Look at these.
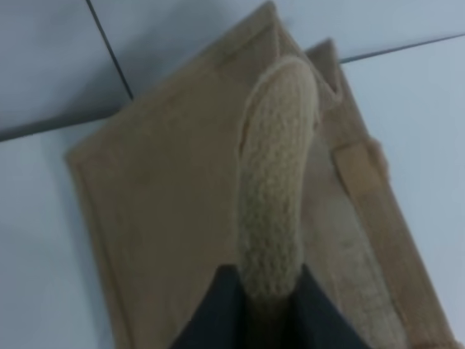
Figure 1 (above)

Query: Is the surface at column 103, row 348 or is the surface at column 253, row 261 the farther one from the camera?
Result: The surface at column 103, row 348
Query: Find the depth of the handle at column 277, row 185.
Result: ~9.4 centimetres
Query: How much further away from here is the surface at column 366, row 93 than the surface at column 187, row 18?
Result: ~12.9 centimetres
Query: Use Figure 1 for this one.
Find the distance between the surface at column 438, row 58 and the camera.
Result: ~55.6 centimetres
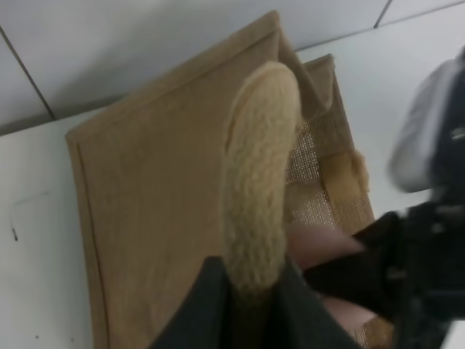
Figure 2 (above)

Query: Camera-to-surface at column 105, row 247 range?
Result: ~45.8 centimetres
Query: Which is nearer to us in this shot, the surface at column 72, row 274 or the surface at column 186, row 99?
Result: The surface at column 186, row 99
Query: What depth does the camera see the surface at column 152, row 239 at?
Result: ~41.2 centimetres
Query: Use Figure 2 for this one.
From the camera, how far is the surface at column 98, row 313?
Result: ~46.5 centimetres
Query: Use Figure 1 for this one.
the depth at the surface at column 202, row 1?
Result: ~40.0 centimetres
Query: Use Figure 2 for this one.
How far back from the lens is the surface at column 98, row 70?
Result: ~48.0 centimetres
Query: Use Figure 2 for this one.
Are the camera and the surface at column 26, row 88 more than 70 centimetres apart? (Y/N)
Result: N
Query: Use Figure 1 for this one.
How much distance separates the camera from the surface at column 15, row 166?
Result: ~51.7 centimetres
